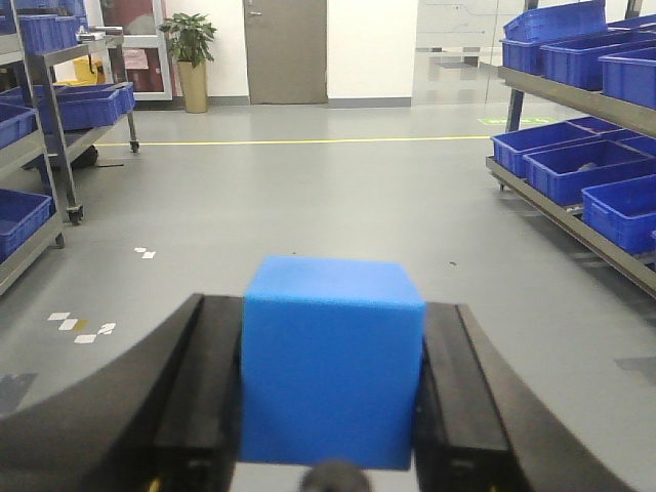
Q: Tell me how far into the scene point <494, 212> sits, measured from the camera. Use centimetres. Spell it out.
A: Two hundred sixty-seven centimetres.
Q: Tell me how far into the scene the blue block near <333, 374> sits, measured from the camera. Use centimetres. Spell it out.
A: Nine centimetres.
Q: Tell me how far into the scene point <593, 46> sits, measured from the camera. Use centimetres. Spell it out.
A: Two hundred thirty centimetres.
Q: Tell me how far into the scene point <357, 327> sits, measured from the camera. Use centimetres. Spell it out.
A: Nine centimetres.
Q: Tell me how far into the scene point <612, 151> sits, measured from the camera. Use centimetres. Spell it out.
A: Two hundred fifty centimetres.
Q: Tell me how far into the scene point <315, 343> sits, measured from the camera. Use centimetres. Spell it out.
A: Nine centimetres.
